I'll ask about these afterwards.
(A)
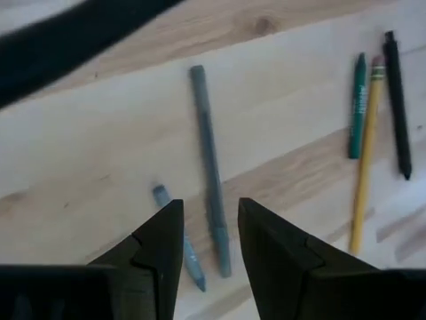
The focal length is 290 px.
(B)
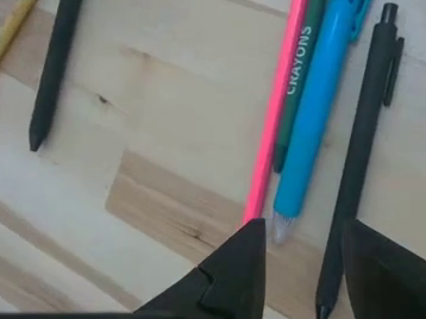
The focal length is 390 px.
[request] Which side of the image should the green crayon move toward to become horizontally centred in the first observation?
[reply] left
